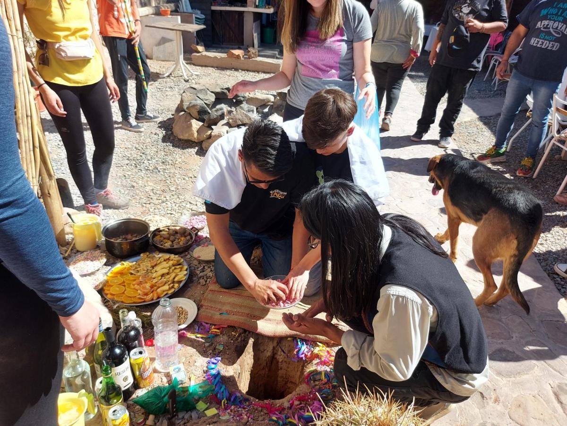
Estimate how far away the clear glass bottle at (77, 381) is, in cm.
210.2
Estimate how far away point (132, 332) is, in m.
2.213
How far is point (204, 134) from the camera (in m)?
6.086
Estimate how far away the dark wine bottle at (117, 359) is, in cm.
206.4
